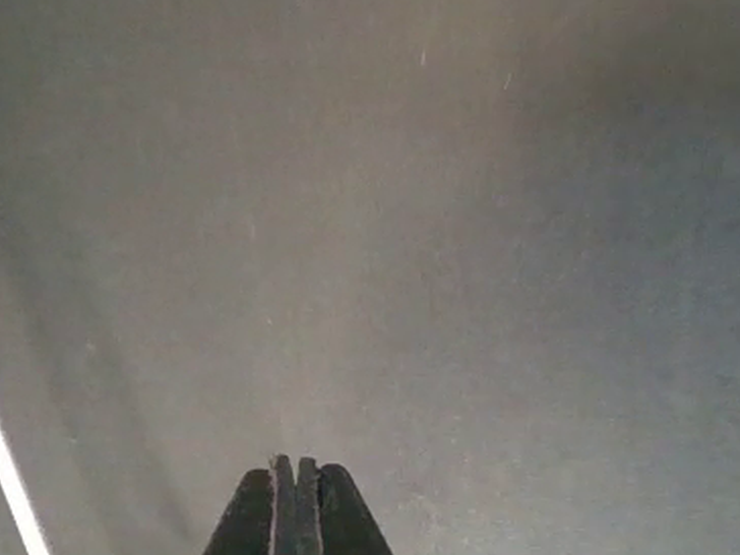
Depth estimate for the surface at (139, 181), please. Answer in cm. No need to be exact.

17 cm.

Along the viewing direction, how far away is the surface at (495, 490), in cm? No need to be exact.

16 cm.

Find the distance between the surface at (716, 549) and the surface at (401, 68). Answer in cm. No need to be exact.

10 cm.

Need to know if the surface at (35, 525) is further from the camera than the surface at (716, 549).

Yep.

